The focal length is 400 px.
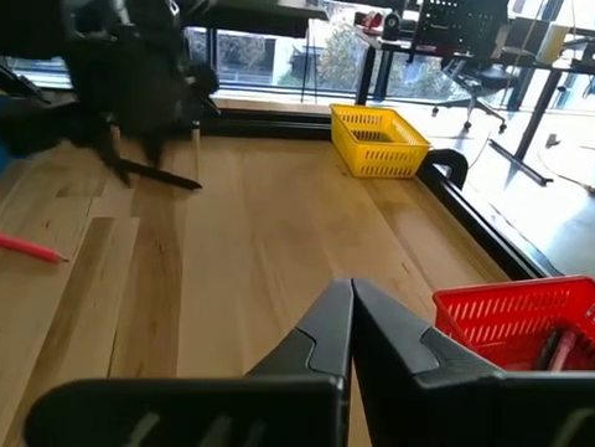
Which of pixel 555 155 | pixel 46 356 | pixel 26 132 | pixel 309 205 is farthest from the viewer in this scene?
pixel 555 155

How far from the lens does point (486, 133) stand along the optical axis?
11.028 ft

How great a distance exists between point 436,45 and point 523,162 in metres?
1.385

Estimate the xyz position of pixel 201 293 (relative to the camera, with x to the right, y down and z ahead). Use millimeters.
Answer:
(-79, 58, 336)

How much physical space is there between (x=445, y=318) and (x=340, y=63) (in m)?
3.416

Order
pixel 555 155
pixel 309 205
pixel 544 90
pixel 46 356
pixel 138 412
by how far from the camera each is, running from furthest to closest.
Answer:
pixel 555 155 > pixel 544 90 > pixel 309 205 > pixel 46 356 > pixel 138 412

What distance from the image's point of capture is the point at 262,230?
42.1 cm

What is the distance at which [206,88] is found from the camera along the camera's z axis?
0.323 metres

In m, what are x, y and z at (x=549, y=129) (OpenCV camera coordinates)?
(2.380, -0.883, 3.655)

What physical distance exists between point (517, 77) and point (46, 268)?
12.952 feet

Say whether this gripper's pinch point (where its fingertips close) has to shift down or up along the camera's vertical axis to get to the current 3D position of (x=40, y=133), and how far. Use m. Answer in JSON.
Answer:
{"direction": "up", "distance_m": 0.085}

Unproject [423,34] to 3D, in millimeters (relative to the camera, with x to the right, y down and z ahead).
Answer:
(666, -999, 2083)

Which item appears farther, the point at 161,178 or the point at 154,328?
the point at 161,178

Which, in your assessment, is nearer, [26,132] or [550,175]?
[26,132]

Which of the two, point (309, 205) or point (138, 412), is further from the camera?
point (309, 205)

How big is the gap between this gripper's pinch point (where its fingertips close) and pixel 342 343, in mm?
41

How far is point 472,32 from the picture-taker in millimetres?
2116

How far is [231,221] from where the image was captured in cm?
42.7

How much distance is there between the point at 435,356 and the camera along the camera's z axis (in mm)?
62

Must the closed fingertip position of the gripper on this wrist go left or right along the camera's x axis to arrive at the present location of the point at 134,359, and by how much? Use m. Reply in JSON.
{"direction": "left", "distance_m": 0.126}

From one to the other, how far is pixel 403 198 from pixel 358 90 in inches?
88.12

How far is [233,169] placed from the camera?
1.720ft

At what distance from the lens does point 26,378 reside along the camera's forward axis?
25.7 cm

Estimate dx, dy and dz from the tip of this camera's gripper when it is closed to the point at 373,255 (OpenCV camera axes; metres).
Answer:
(0.062, 0.014, 0.299)

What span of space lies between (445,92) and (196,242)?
360.1 centimetres

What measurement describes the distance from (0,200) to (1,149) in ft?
0.246

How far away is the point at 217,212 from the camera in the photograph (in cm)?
43.7
